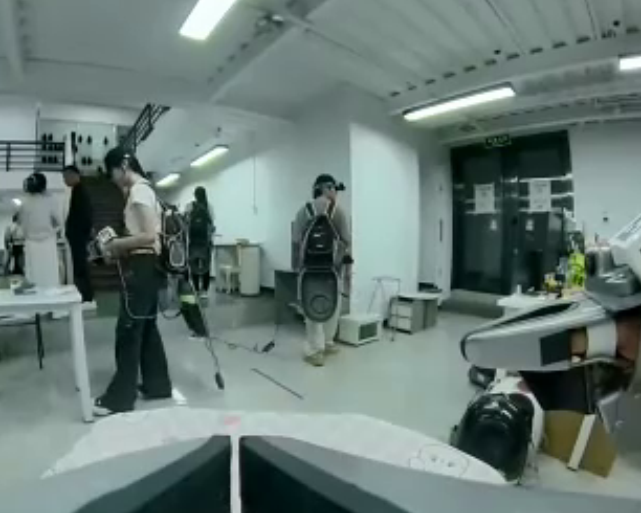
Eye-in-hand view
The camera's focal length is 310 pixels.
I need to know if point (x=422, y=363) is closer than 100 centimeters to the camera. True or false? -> false
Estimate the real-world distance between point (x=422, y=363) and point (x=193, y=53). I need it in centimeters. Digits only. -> 346.4
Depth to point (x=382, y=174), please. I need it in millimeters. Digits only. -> 3856
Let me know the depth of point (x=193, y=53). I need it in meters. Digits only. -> 2.482
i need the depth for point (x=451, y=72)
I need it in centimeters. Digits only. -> 314.3
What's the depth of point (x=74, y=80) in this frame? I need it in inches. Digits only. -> 83.5
